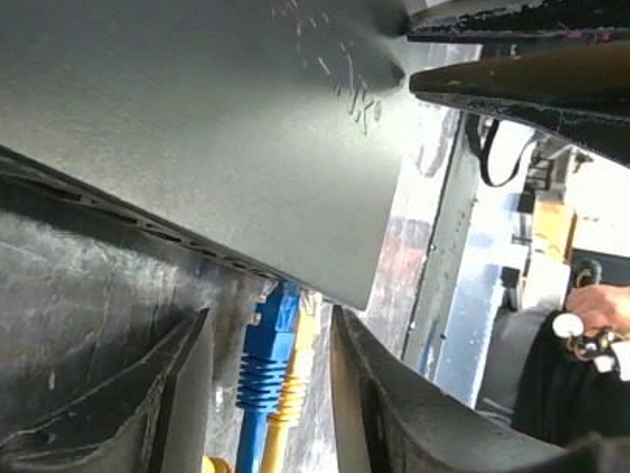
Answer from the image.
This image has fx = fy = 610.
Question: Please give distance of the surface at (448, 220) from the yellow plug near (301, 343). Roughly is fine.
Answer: around 29 centimetres

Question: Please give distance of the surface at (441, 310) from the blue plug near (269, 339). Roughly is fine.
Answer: around 33 centimetres

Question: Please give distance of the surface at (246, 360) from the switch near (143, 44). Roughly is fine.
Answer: around 10 centimetres

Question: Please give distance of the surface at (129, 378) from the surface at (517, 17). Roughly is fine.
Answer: around 12 centimetres

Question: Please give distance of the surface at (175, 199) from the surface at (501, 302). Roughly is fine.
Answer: around 97 centimetres

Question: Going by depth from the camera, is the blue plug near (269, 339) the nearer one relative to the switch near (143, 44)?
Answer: nope

